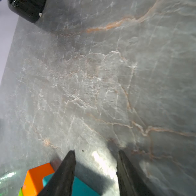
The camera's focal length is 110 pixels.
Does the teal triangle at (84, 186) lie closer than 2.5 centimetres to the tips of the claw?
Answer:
nope
